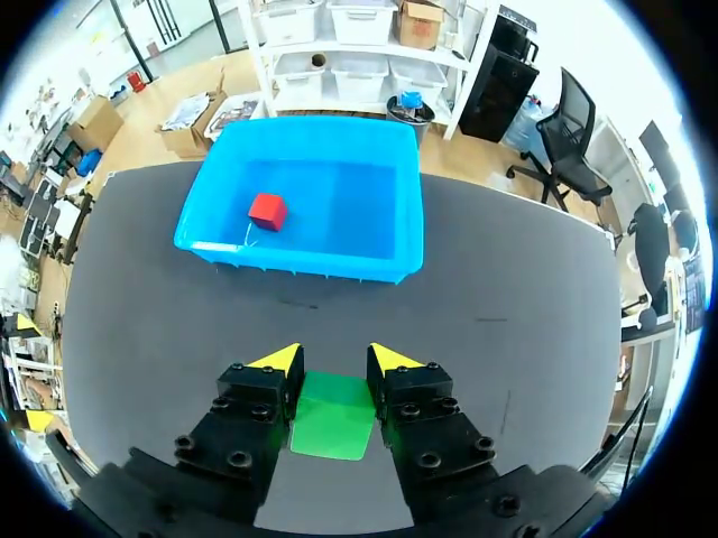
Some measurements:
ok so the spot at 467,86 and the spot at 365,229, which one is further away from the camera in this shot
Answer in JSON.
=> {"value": "spot at 467,86"}
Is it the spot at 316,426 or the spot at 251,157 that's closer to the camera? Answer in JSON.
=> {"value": "spot at 316,426"}
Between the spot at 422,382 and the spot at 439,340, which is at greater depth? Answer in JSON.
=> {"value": "spot at 439,340"}
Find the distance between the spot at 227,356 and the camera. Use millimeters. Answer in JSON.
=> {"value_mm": 213}
